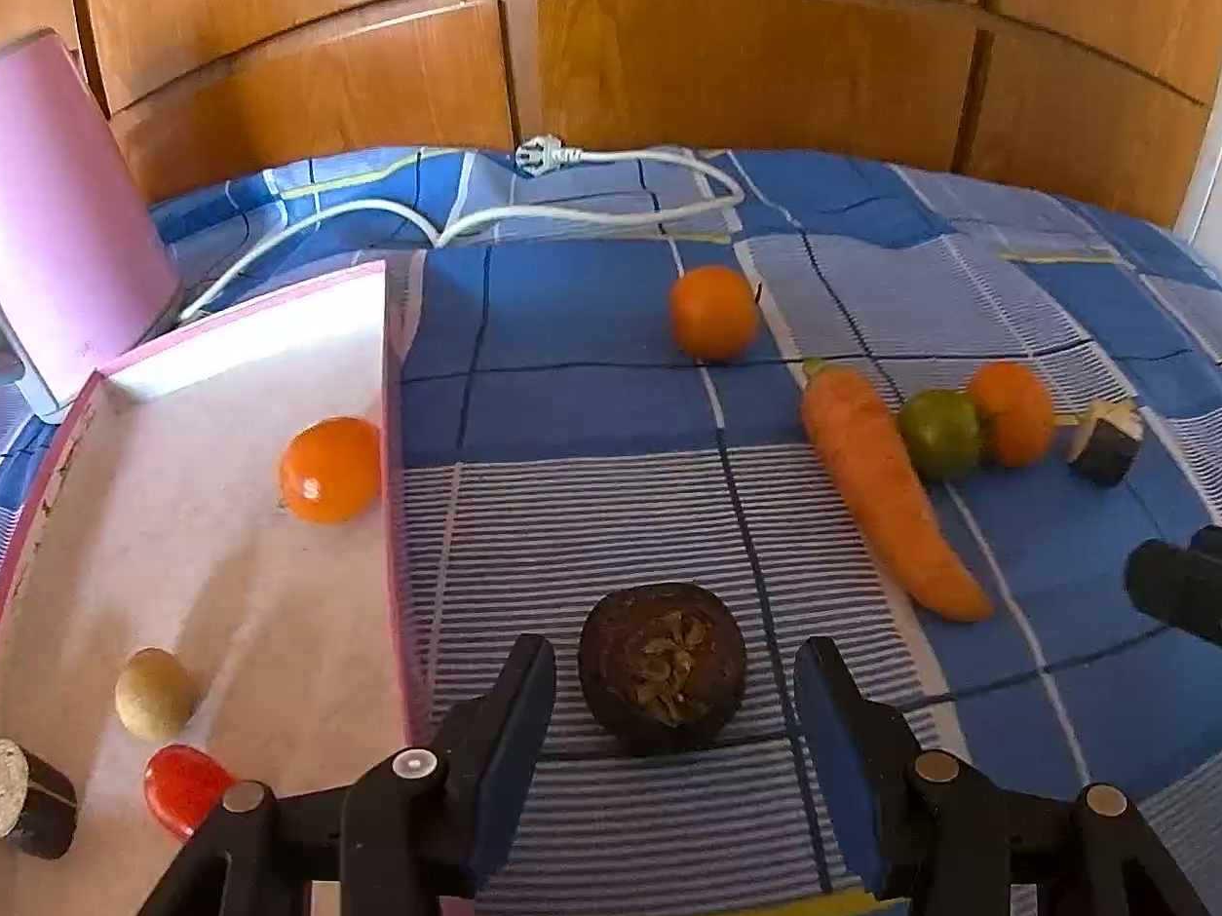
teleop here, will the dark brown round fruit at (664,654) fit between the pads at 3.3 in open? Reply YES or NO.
YES
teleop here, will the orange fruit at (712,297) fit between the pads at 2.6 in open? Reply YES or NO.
YES
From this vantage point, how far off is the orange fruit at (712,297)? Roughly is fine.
9 in
